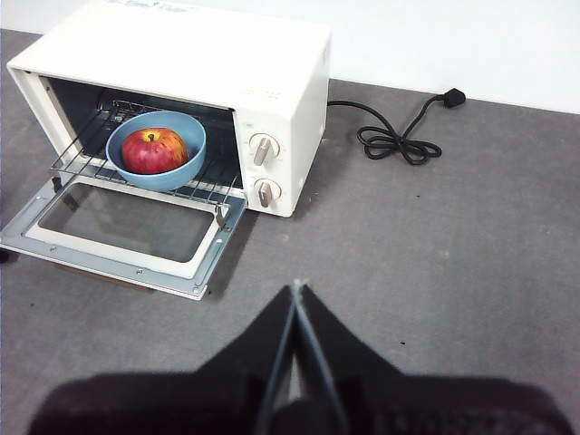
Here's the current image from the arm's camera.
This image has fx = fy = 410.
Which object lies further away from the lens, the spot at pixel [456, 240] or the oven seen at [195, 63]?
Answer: The spot at pixel [456, 240].
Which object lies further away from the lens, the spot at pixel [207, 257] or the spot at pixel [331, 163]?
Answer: The spot at pixel [331, 163].
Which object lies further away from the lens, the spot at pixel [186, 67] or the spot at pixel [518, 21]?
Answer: The spot at pixel [518, 21].
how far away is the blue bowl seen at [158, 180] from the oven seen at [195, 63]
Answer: Approximately 147 mm.
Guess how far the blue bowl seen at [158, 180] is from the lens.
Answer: Approximately 477 mm.
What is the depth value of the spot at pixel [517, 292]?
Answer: Approximately 533 mm.
